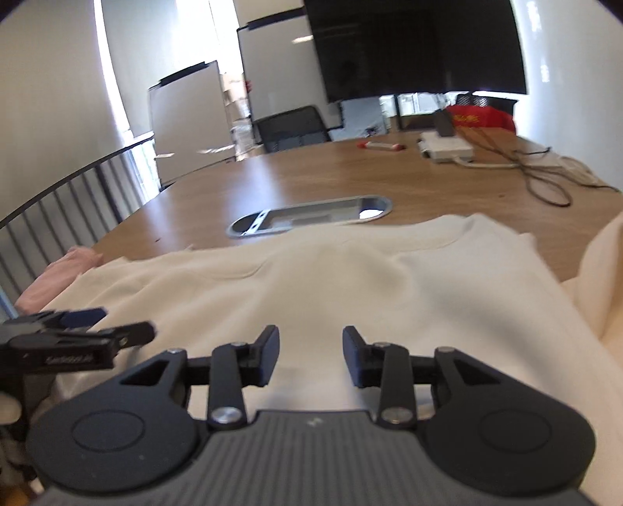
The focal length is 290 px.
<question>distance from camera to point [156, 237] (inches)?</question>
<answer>Approximately 22.2 in.</answer>
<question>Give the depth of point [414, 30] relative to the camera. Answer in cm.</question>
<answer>It's roughly 110.2 cm from the lens.</answer>
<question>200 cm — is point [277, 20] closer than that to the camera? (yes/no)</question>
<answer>Yes.</answer>
